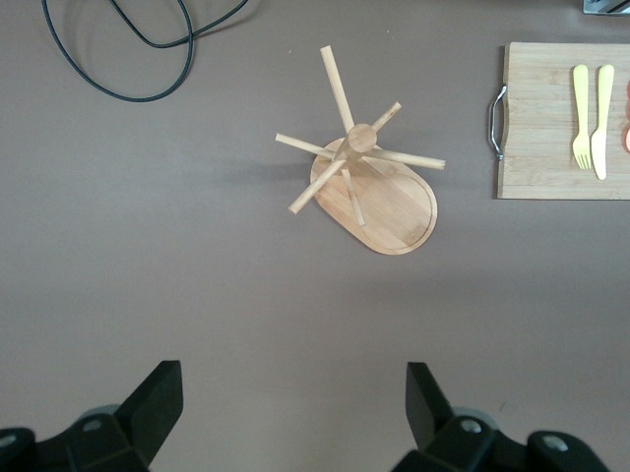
**From where this photo was taken, how far away is point (555, 454)?**
Depth: 9.1cm.

**Give me the direct distance from point (137, 169) to point (296, 79).**
~28.7cm

**From this vantage point, how far off is point (296, 79)?**
It's 58.9cm away.

**distance from camera to point (598, 225)?**
It's about 62.8cm away.

**Range to point (279, 180)?**
Estimated at 60.5cm.

